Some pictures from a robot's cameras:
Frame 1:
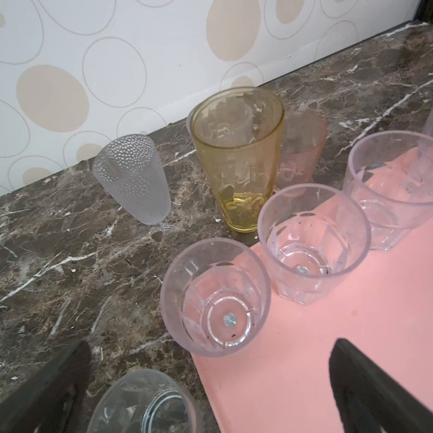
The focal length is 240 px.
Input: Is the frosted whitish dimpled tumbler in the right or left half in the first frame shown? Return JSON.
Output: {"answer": "left"}
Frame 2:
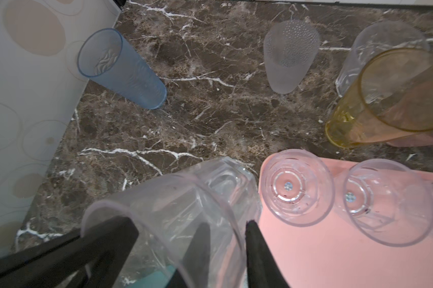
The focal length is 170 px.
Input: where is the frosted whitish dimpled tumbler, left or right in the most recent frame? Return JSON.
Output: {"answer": "right"}
